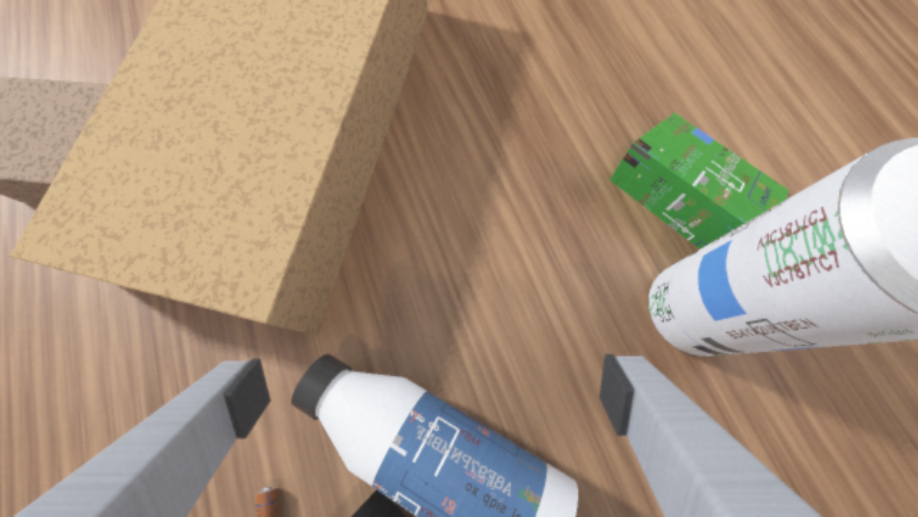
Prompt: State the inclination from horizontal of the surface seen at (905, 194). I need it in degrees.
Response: 0°.

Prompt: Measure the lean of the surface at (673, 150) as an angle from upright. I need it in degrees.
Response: 59°.

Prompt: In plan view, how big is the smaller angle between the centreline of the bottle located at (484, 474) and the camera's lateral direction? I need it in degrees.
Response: 29°.

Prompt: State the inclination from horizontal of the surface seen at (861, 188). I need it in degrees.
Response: 45°.

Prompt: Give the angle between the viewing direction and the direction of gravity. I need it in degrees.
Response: 17°.

